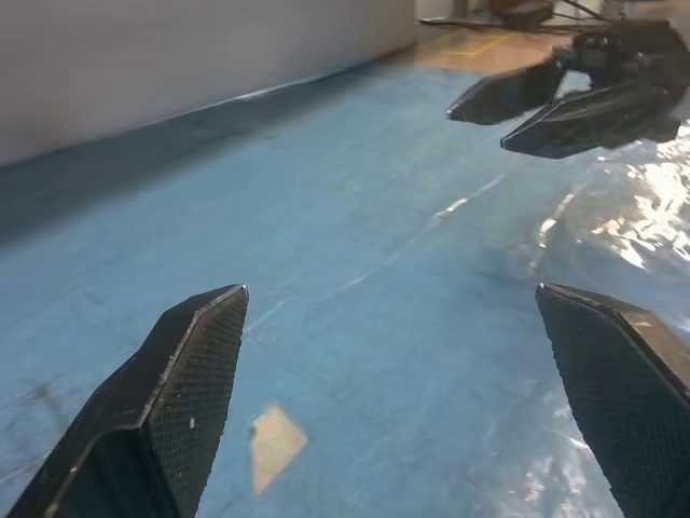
Query: From the camera, how far is the spot at (344, 158) in centimetres? Roughly is fine.
Result: 42 centimetres
Query: How far are the spot at (668, 487) and the spot at (594, 236) from each other in centimetres? Roughly is fine.
Result: 25 centimetres
Query: Tell me how far into the scene the spot at (594, 236) sits, measured from the camera. Answer in centimetres. Roughly is fine.
Result: 28 centimetres
Query: which is nearer, the spot at (604, 123) or the spot at (593, 69)
Result: The spot at (604, 123)
